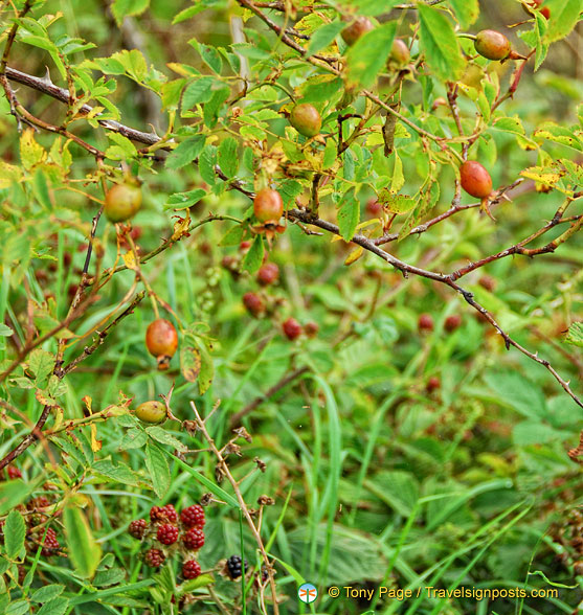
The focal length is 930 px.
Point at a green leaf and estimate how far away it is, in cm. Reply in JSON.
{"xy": [440, 44], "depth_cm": 39.9}
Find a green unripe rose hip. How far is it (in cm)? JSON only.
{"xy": [122, 202], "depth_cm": 39.7}
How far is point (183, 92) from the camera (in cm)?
43.2
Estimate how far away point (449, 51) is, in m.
0.398
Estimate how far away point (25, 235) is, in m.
0.398
